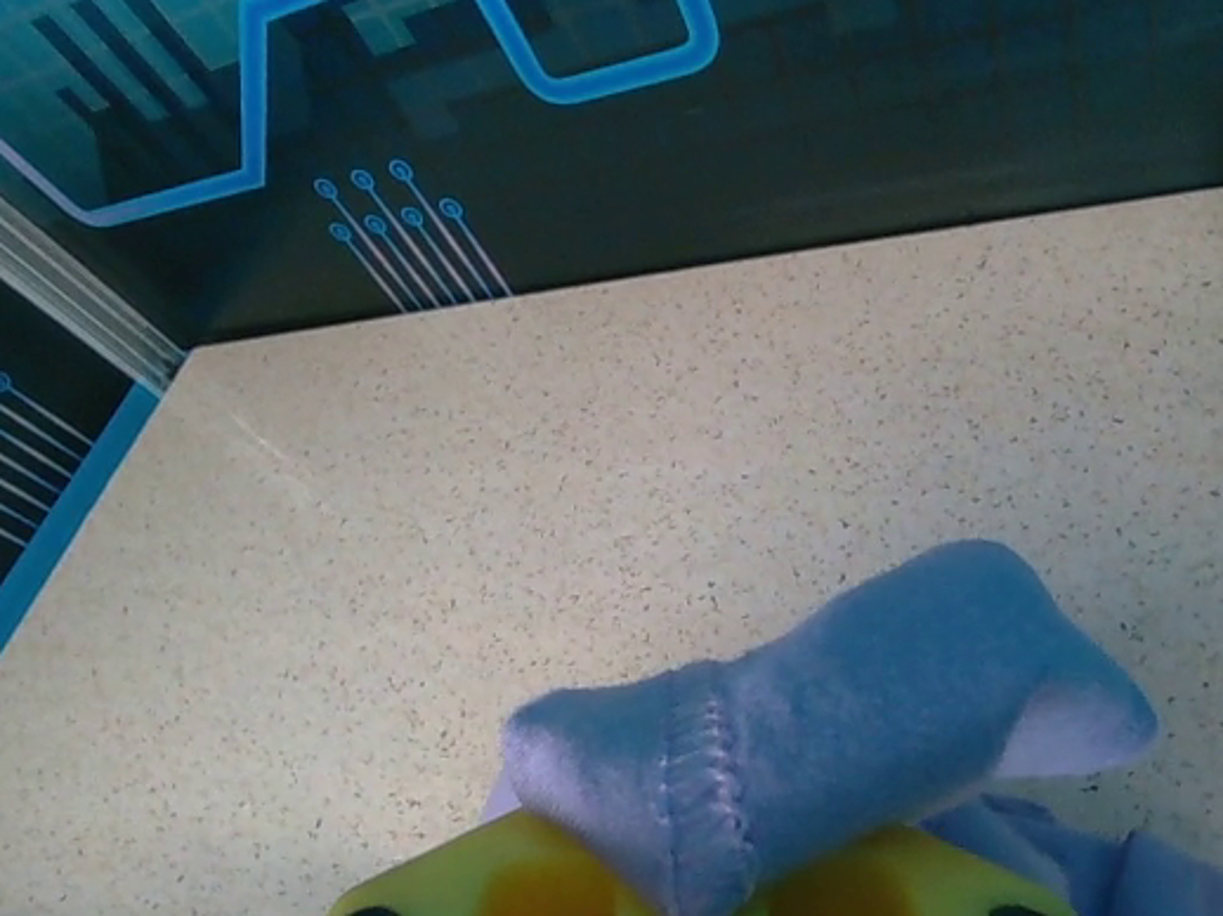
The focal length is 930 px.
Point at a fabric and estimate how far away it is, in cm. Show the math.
Pixel: (940, 678)
Edges: (584, 840), (1073, 626)
Span in the image = √((1073 - 584)² + (840 - 626)²) = 534 px
Physical span ≈ 4.6 cm
Distance from the camera = focal length · physical span / span in the image = 930 · 4.6 / 534 = 8.0 cm
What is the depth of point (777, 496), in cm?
51.4
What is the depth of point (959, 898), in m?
0.064
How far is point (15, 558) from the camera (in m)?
0.808
